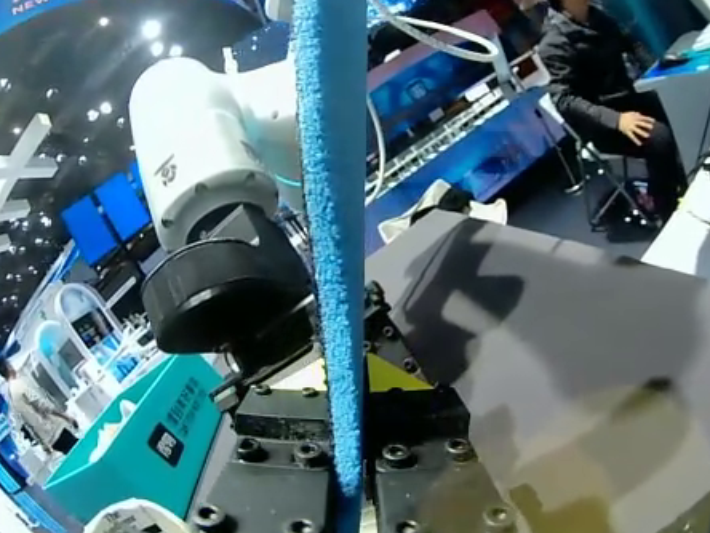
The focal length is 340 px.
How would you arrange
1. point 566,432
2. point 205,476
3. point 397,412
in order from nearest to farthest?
1. point 397,412
2. point 566,432
3. point 205,476

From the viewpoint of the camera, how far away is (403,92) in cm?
222.7

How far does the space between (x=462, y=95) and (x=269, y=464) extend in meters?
2.684

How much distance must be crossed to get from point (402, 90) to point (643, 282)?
2.389 metres

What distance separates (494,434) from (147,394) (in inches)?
18.99

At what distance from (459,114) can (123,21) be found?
4.756 meters

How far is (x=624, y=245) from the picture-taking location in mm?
1227

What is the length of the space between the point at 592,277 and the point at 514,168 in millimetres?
2258

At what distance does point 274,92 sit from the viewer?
0.255 m

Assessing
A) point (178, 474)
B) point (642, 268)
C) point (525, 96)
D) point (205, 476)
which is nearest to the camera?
point (642, 268)

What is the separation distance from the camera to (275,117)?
0.253 m

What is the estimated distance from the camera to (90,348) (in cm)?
441.6

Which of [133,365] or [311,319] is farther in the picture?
[133,365]

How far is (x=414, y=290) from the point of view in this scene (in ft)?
1.775

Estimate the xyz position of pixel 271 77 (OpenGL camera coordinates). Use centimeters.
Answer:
(-7.7, 16.6, -26.2)

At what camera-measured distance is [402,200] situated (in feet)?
7.298

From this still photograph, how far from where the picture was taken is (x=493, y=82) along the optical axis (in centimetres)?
217.1

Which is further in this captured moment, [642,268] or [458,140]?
[458,140]

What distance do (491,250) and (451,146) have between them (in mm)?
1919

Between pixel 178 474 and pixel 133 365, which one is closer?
pixel 178 474

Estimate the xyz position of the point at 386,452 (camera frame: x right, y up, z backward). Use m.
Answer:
(0.006, -0.041, -0.067)

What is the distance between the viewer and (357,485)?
0.225 ft

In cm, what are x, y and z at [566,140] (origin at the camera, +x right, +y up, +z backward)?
(152.4, 87.5, -196.1)
